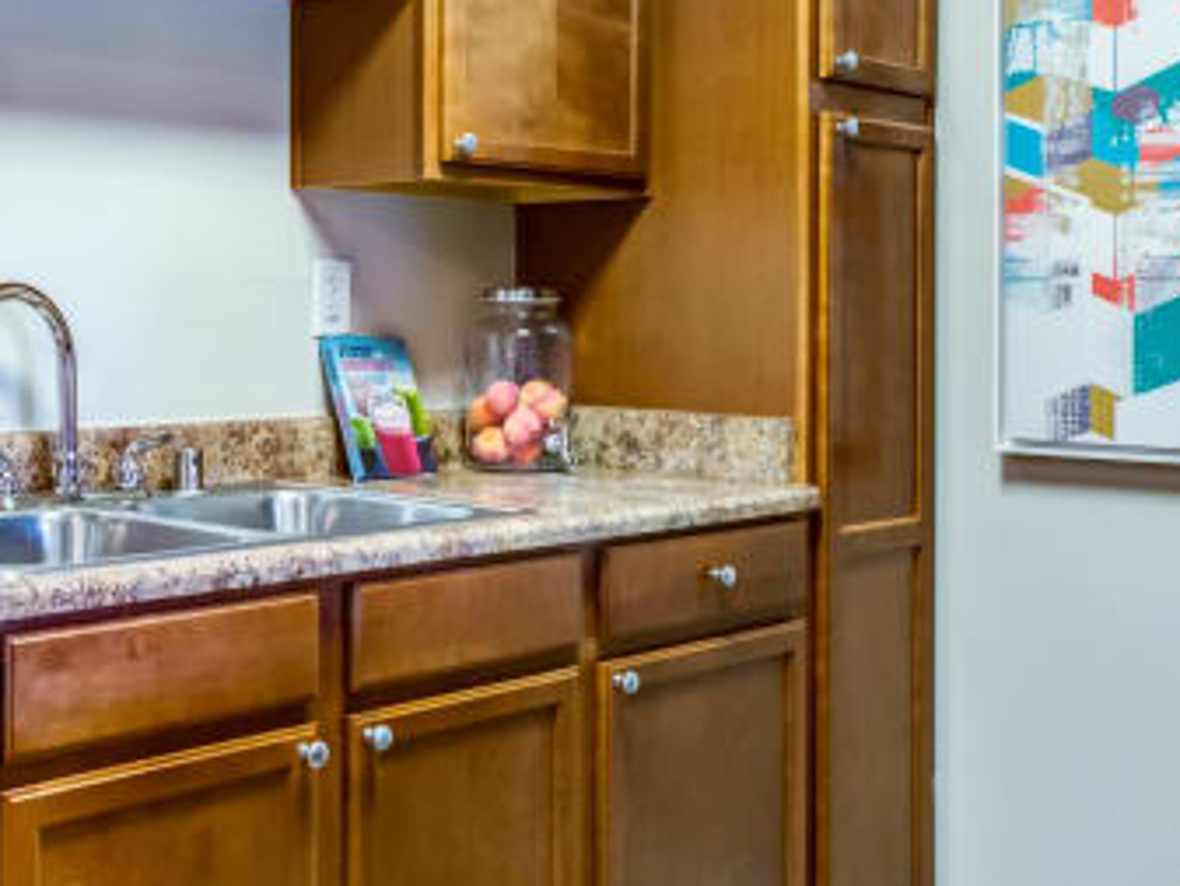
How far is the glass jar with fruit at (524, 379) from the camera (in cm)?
294.1
